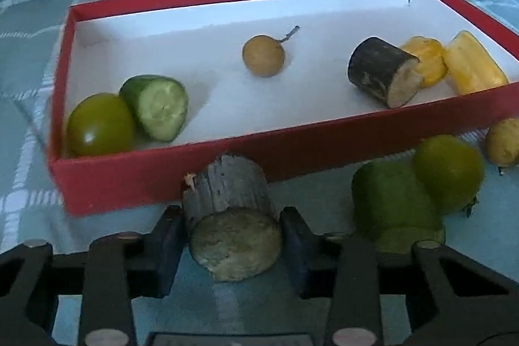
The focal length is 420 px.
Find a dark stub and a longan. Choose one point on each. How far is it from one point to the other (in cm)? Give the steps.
Dark stub: at (382, 72), depth: about 23.1 cm
Longan: at (264, 56), depth: about 25.8 cm
Difference across the image: about 6.8 cm
Depth difference = 25.8 - 23.1 = 2.7 cm
Distance = sqrt(difference across the image^2 + depth difference^2) = sqrt(6.8^2 + 2.7^2) = 7.3 cm
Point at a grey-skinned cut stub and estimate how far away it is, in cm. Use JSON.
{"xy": [233, 225], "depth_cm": 13.1}
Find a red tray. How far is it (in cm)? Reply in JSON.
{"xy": [292, 146], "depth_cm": 18.2}
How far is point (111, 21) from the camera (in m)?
0.312
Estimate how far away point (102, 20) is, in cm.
31.0
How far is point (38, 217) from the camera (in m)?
0.175
